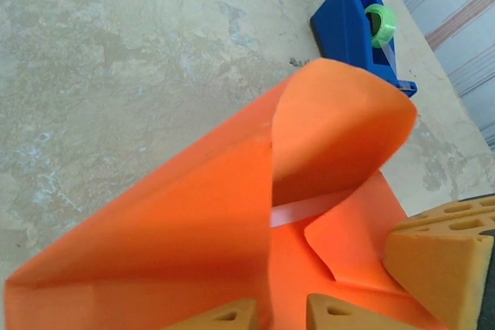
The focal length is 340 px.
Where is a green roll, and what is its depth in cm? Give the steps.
Location: (384, 19)
Edge pixels: (378, 4), (386, 44)
Size in pixels = sqrt((386 - 378)^2 + (44 - 4)^2) = 41 px
Physical size: about 4.3 cm
Depth = focal length * physical size / size in pixels = 340 * 4.3 / 41 = 35.7 cm
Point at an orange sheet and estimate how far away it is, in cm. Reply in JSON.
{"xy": [180, 247], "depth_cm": 7.5}
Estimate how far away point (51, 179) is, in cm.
22.2
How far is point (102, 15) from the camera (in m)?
0.28
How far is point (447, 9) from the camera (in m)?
0.61
